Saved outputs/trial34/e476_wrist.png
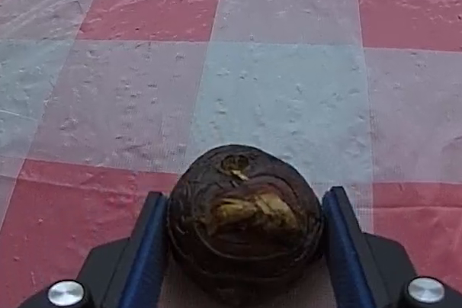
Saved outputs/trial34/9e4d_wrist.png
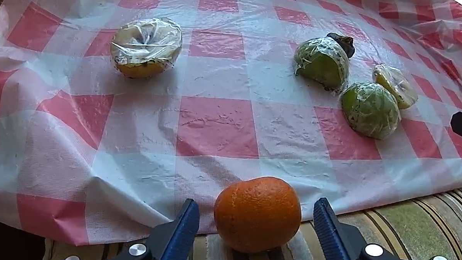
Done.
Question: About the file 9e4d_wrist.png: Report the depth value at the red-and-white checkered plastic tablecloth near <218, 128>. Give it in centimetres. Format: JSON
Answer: {"estimate_cm": 17.2}

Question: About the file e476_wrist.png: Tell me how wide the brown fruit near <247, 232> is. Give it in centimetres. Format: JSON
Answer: {"estimate_cm": 3.9}

